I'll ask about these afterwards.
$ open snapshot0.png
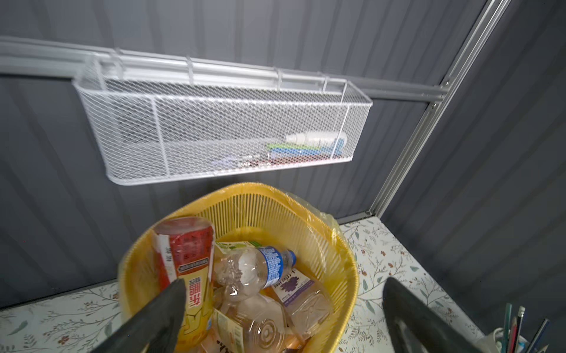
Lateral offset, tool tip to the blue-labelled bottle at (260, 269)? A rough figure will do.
Maybe 30 millimetres to the left.
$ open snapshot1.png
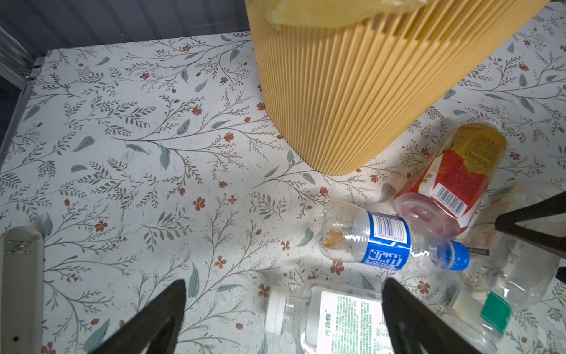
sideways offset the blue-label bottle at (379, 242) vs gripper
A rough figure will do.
Approximately 99 millimetres to the right.
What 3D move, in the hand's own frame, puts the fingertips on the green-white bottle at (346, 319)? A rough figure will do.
62 millimetres to the right, 113 millimetres down and 52 millimetres forward from the fingertips.
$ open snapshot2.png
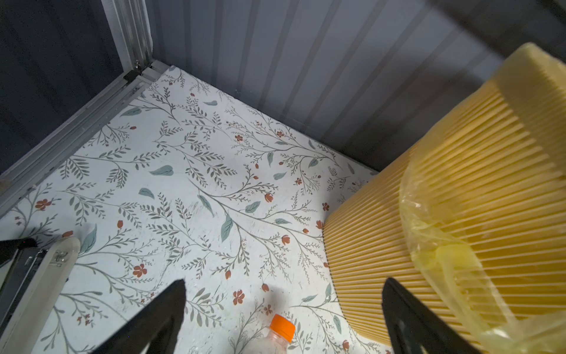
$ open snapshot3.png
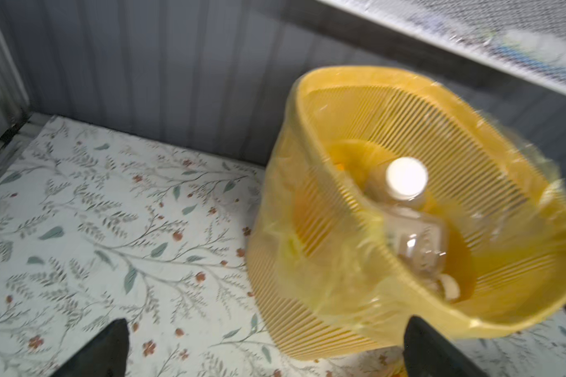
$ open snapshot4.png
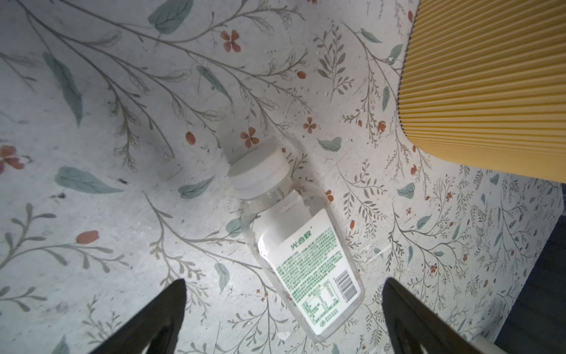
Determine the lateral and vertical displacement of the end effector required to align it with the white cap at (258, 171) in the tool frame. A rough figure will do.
13 millimetres to the left and 38 millimetres up, then it's aligned.
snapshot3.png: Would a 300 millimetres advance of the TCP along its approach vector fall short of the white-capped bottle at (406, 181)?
No.
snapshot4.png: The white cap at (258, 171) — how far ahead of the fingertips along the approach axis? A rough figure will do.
I'd say 46 millimetres.
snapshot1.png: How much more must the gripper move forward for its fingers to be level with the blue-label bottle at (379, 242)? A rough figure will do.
I'd say 89 millimetres.
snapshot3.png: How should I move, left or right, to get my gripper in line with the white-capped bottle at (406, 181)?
Right.
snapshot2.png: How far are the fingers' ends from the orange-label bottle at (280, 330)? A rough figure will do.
I estimate 186 millimetres.
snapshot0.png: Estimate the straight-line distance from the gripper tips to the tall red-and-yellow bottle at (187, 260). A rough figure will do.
Around 183 millimetres to the tall red-and-yellow bottle at (187, 260).
